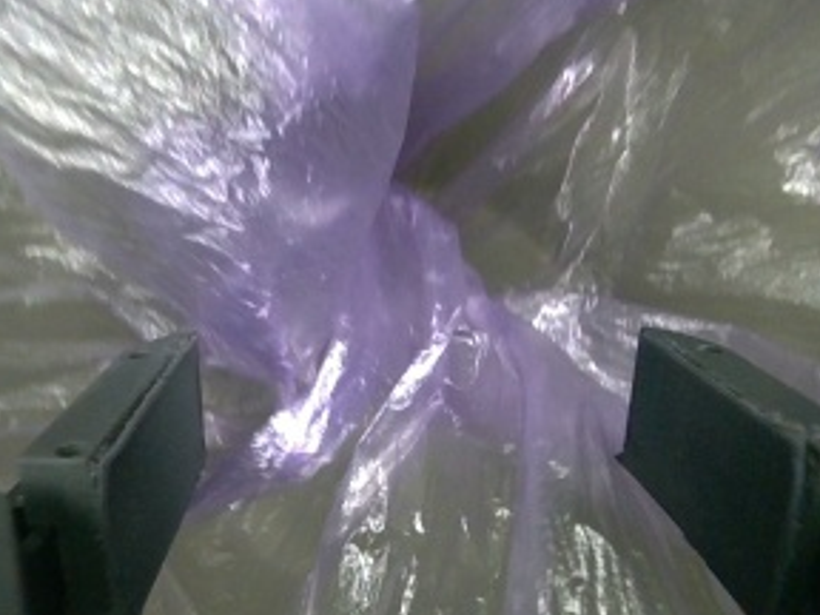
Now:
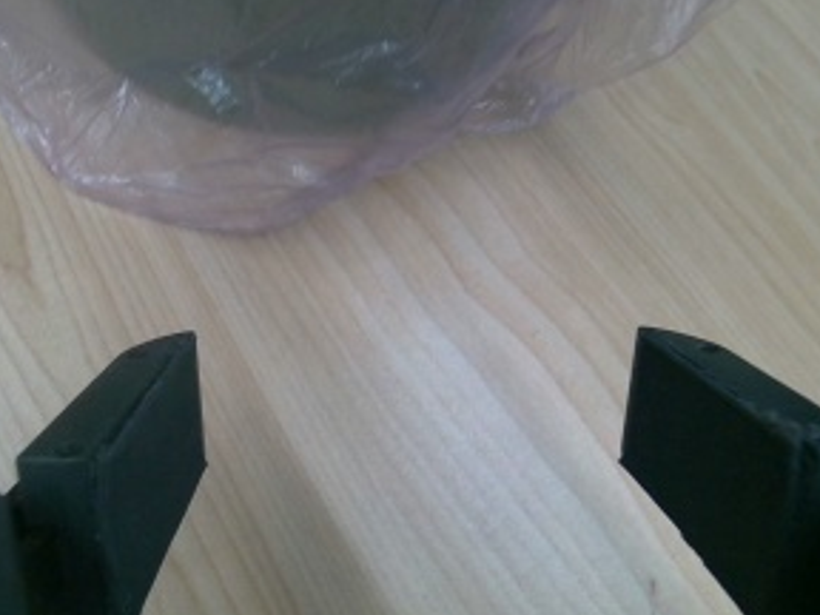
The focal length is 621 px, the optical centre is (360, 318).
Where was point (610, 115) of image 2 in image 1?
hidden
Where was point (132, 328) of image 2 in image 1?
out of view
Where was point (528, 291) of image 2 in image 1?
out of view
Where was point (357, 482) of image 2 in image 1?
out of view
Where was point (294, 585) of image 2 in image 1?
out of view
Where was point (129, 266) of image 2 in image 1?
out of view
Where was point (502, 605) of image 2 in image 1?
out of view
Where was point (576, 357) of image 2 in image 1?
out of view
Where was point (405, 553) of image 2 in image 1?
out of view
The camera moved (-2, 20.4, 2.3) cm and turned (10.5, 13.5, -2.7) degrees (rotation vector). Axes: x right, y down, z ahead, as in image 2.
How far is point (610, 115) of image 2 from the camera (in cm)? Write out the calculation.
Same point in image 1: hidden, so can't triangulate
Depth by eye ≈ 23.3 cm
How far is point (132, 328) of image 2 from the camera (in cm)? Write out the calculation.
Same point in image 1: out of view, so can't triangulate
Depth by eye ≈ 15.9 cm
